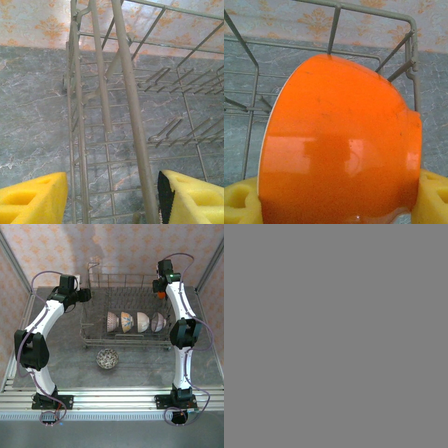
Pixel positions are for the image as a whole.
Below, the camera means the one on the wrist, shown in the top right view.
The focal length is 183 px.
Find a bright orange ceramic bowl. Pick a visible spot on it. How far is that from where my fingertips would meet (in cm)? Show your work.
Where the fingertips would meet: at (348, 179), depth ≈ 9.3 cm
Bright orange ceramic bowl: at (341, 140), depth ≈ 7.1 cm
Ahead = object depth - fingertip depth = 7.1 - 9.3 = -2.2 cm
Right of the fingertips ≈ -0.3 cm
Down from the fingertips ≈ -2.4 cm
Distance = √(ahead² + right² + down²) = √((-2.2)² + (-0.3)² + (-2.4)²) = 3.3 cm
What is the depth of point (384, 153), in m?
0.074
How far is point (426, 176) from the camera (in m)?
0.083
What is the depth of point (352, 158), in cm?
7.0
